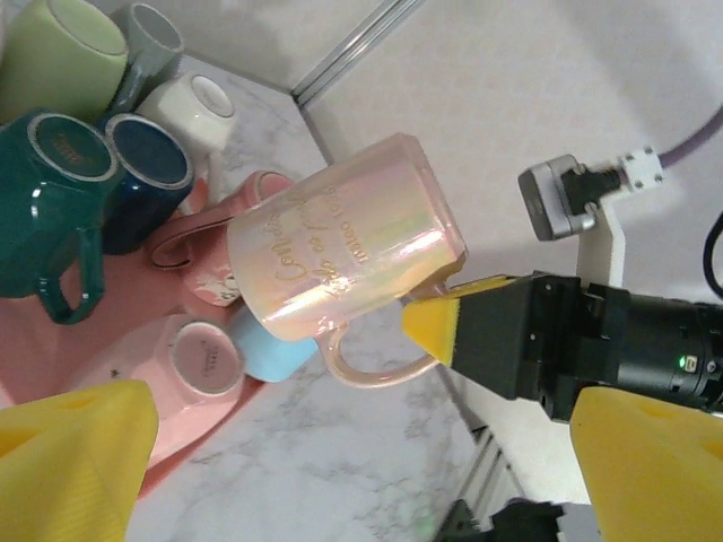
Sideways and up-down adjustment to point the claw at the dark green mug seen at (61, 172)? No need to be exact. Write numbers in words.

left by seventeen centimetres, up by zero centimetres

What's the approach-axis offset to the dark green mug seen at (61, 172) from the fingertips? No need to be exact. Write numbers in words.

sixteen centimetres

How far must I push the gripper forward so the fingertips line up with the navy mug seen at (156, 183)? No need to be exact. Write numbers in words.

twenty-five centimetres

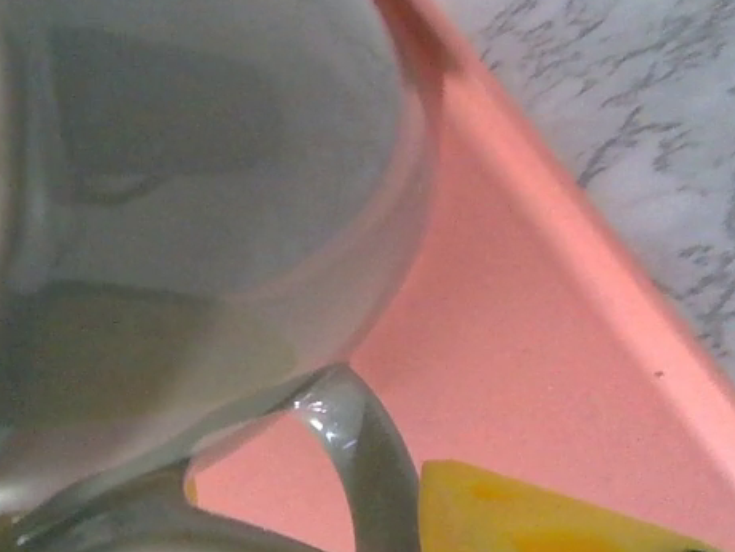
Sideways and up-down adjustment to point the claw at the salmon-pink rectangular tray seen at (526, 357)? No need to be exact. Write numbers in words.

right by four centimetres, up by zero centimetres

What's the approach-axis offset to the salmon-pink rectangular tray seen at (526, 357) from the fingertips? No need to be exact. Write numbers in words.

three centimetres

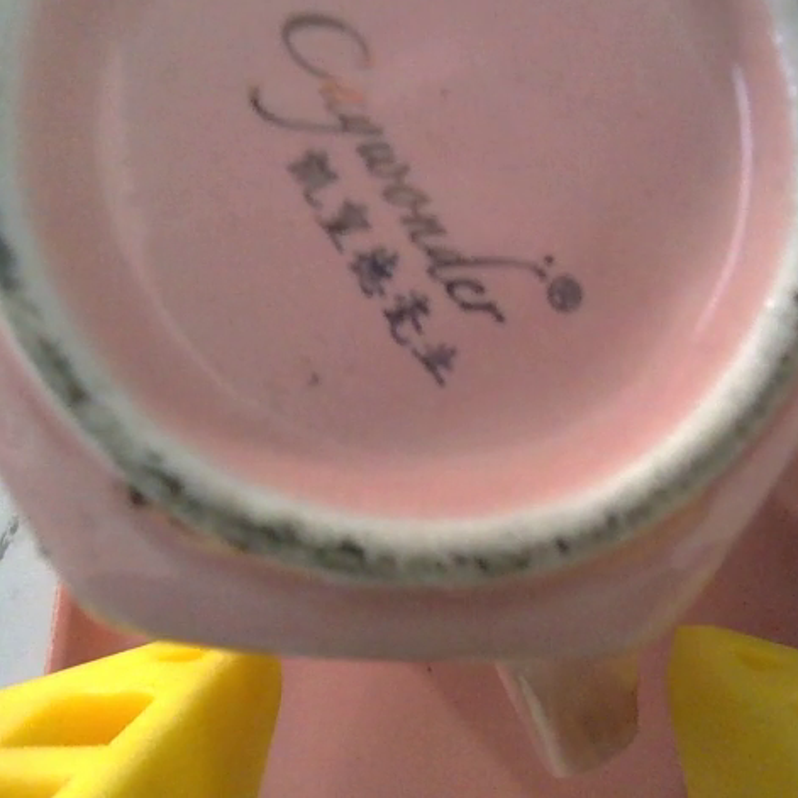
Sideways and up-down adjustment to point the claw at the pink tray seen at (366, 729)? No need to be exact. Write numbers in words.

left by two centimetres, down by five centimetres

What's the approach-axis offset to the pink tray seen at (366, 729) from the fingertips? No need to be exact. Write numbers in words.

three centimetres

